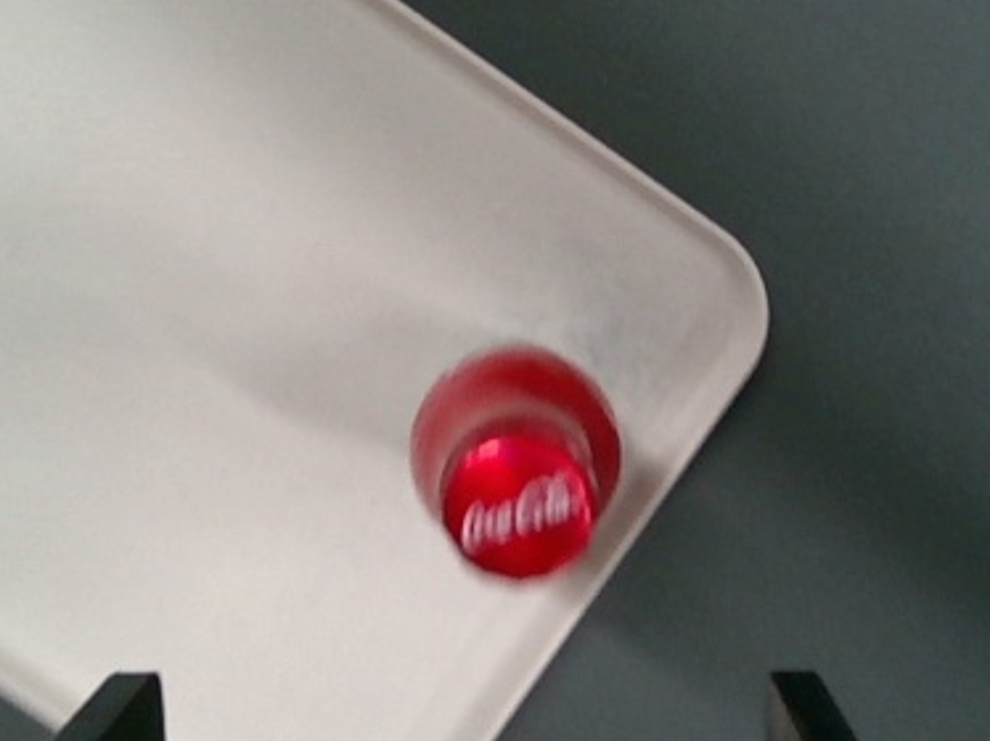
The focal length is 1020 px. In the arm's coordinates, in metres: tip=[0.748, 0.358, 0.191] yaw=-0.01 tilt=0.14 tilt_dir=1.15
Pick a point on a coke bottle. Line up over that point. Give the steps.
Coke bottle: at (517, 464)
Going straight down, the gripper lands at: (458, 577)
Error right in the image ≈ 0.013 m
Error up in the image ≈ 0.026 m
Image right, in the arm's axes = (cos(yaw), sin(yaw)) = (cos(-0.01), sin(-0.01)) = (1.000, -0.010)
Image up, in the arm's axes = (-sin(yaw), cos(yaw)) = (0.010, 1.000)
Move = error right · image right + error up · image up = 0.013 · (1.000, -0.010) + 0.026 · (0.010, 1.000) = (0.013, 0.026) m
Target = tip + move = (0.748, 0.358) + (0.013, 0.026) = (0.761, 0.384) m
Distance to move = √(0.013² + 0.026²) = 0.029 m
Already lined up (within 0.02 m)? 0.029 ≥ 0.02, so no
